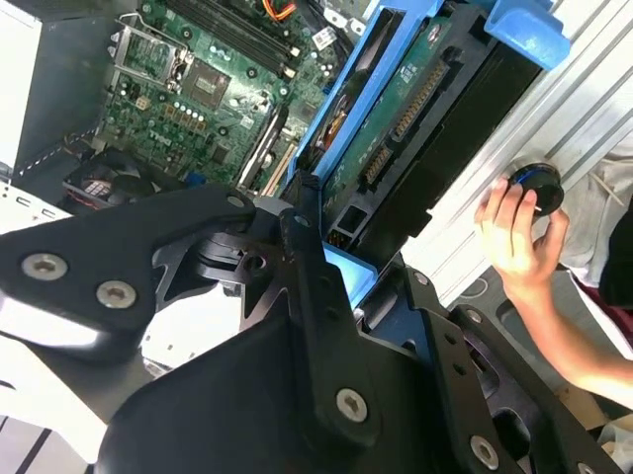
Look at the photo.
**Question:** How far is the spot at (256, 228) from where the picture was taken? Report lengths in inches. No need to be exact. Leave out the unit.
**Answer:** 5

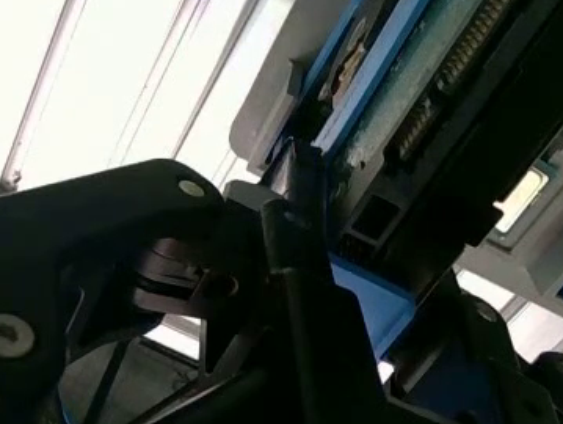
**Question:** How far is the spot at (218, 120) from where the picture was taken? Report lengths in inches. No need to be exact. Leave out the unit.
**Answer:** 11

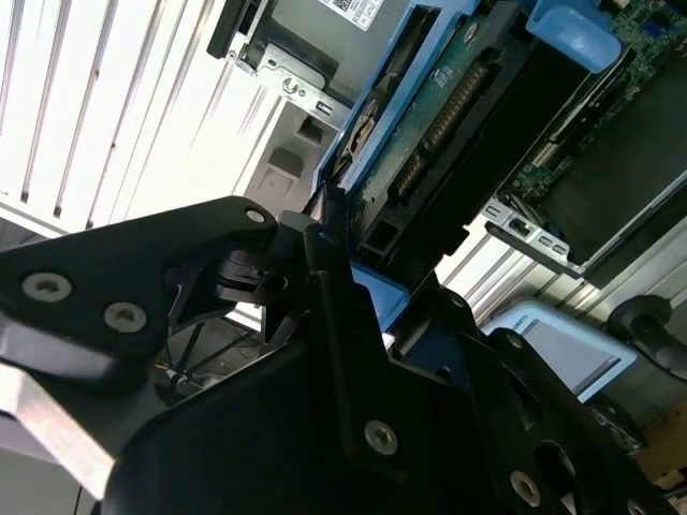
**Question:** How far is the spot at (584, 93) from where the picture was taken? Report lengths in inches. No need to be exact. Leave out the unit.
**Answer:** 14

